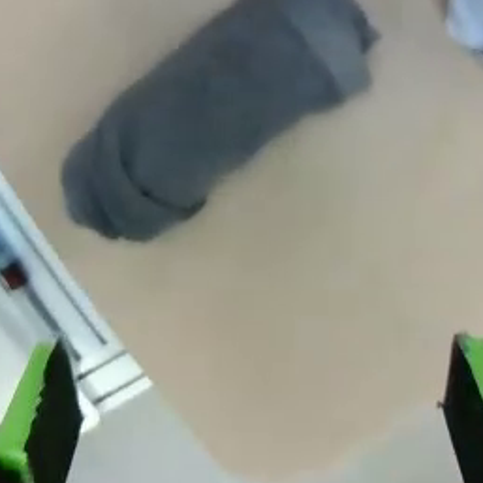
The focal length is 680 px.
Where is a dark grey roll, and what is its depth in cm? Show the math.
Pixel: (279, 59)
Endpoints: (70, 212), (355, 2)
Size in the image = √((355 − 70)² + (212 − 2)²) = 354 px
Real size ≈ 20.8 cm
Depth = focal length × real size ÷ size in the image = 680 × 20.8 ÷ 354 = 40.0 cm
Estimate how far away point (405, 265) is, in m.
0.47
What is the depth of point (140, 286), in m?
0.46
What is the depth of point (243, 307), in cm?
46.7
